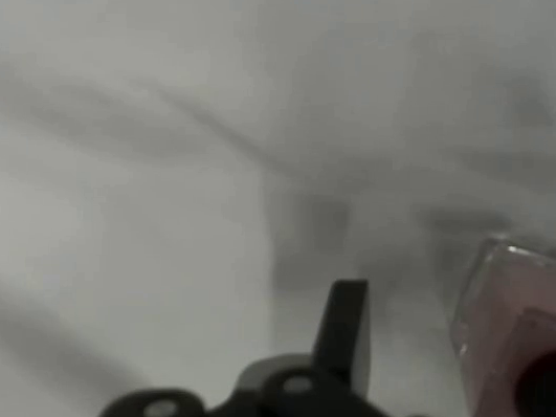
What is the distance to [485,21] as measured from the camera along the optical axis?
159 millimetres

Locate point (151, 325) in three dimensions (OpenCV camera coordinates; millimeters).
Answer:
(-28, 27, 188)

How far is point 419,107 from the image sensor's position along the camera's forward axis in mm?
166

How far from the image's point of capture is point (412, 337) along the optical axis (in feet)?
0.595

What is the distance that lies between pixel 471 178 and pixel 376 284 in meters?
0.033

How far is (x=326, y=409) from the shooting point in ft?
0.363

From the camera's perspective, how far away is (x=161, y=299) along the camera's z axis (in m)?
0.186

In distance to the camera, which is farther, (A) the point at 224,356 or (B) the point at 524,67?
(A) the point at 224,356

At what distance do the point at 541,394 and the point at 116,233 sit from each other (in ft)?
0.333

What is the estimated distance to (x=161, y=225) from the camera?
0.181 metres

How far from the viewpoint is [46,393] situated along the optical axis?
0.641ft

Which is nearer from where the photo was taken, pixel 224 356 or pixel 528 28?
pixel 528 28

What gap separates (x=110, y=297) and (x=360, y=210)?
0.199 feet

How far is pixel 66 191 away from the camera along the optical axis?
181 millimetres

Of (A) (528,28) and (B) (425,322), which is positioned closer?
(A) (528,28)

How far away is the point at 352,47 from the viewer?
164mm

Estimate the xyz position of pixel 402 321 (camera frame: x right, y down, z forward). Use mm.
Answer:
(29, 27, 180)

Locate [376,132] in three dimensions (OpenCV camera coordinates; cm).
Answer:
(2.2, -1.7, 16.9)

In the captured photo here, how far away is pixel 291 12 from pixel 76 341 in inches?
3.57

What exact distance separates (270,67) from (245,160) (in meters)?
0.021

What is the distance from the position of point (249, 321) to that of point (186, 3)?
72 mm
